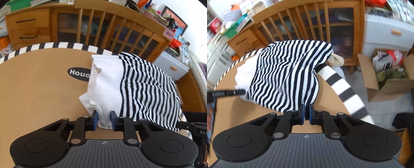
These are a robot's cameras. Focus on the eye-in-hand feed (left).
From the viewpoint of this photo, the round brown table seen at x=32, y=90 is 152mm away.
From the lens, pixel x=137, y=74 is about 221mm away.
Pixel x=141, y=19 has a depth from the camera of 357mm.
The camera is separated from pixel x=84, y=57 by 233mm.
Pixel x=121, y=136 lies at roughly 160mm from the camera.
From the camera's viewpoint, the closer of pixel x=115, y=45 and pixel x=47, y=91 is pixel x=47, y=91.
